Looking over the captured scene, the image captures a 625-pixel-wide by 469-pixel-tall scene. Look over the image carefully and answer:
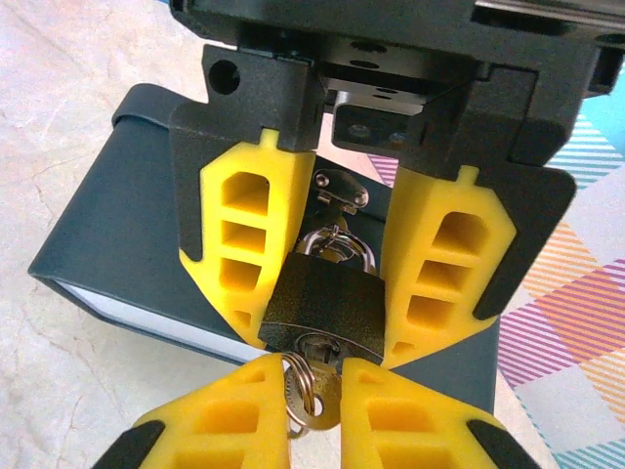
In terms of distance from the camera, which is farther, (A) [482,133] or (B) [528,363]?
(B) [528,363]

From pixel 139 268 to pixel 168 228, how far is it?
0.017 m

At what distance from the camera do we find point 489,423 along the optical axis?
2.44 inches

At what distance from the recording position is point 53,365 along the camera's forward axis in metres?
0.217

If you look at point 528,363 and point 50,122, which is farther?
point 528,363

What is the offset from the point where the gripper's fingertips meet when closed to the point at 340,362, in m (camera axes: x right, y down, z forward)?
(0.006, -0.004, 0.002)

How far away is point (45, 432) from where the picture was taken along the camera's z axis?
198 mm

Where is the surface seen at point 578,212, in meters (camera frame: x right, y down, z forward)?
(0.325, -0.028, 0.457)

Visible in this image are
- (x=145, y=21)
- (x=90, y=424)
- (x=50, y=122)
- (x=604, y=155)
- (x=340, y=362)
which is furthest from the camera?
(x=145, y=21)

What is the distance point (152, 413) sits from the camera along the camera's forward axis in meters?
0.067

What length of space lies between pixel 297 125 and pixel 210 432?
5.9 cm

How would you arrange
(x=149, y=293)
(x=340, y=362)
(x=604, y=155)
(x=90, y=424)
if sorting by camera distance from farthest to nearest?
(x=604, y=155)
(x=90, y=424)
(x=149, y=293)
(x=340, y=362)

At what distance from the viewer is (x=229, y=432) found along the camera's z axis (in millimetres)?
72

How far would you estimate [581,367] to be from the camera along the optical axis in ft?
1.506

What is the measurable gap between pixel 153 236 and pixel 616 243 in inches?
19.93

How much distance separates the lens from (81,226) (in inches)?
4.73

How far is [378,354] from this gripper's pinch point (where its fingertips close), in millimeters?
17

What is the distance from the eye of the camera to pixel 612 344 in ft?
1.436

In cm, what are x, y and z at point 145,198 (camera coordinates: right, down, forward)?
(-5.6, -1.3, 13.2)

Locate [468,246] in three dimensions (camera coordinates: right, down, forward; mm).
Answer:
(34, 2, 81)

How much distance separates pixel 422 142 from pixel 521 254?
0.034 meters

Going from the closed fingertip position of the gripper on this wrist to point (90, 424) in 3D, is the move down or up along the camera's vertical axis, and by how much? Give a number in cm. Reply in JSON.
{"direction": "down", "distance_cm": 7.0}

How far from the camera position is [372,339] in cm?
9.4

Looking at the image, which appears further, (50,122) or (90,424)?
(50,122)

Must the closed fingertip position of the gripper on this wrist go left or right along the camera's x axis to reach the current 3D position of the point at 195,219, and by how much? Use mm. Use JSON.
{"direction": "left", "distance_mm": 26}

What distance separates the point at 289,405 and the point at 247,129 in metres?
0.062

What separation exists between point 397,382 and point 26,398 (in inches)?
8.51
